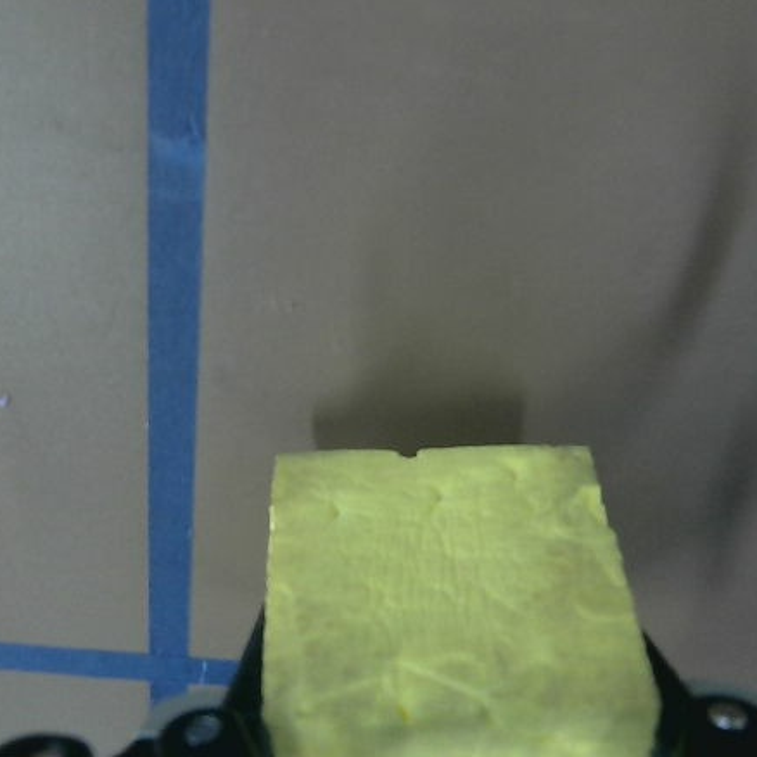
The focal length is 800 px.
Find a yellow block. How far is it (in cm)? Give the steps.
Pixel: (450, 600)
Edge pixels: (267, 601), (631, 601)
Apparent size = 631 − 267 = 364 px
Actual size ≈ 5.6 cm
Distance = focal length × actual size / apparent size = 800 × 5.6 / 364 = 12.3 cm
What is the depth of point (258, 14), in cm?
13.1
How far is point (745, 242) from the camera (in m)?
0.15
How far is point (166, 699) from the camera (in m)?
0.21
